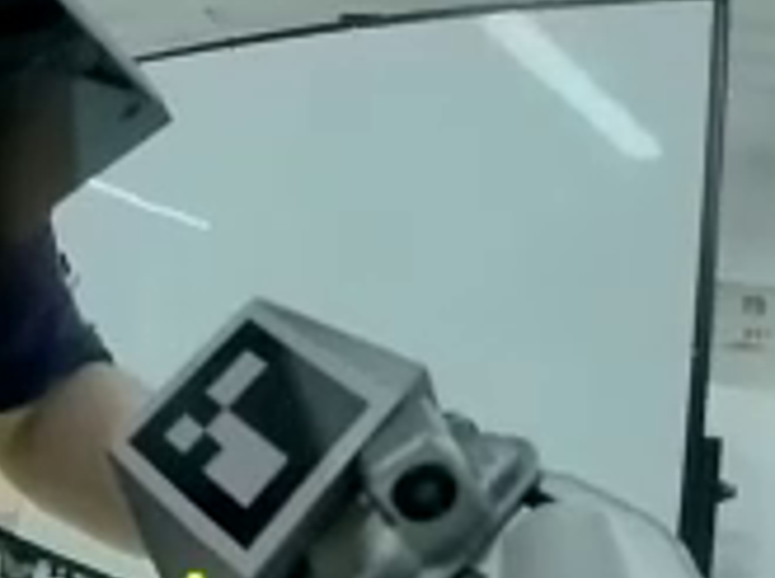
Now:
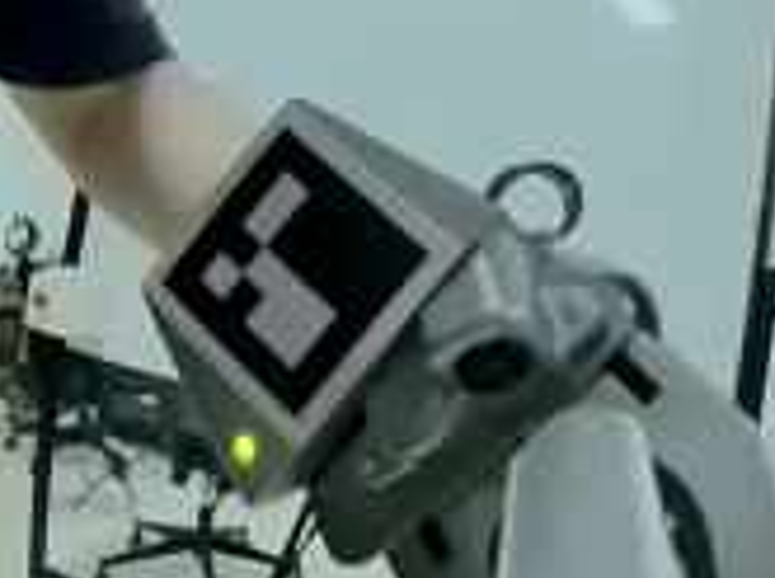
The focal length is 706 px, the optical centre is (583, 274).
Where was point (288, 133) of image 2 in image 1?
moved
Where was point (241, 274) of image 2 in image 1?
moved
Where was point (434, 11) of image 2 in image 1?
[334, 159]
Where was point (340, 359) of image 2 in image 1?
moved
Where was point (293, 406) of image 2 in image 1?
moved
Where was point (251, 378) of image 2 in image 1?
moved
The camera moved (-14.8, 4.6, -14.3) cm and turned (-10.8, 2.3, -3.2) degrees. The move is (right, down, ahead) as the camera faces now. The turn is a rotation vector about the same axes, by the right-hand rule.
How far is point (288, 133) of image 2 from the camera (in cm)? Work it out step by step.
Same point in image 1: it moved, so can't triangulate
Depth by eye ≈ 16.8 cm
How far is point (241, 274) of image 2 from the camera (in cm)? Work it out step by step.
Same point in image 1: it moved, so can't triangulate
Depth by eye ≈ 16.6 cm
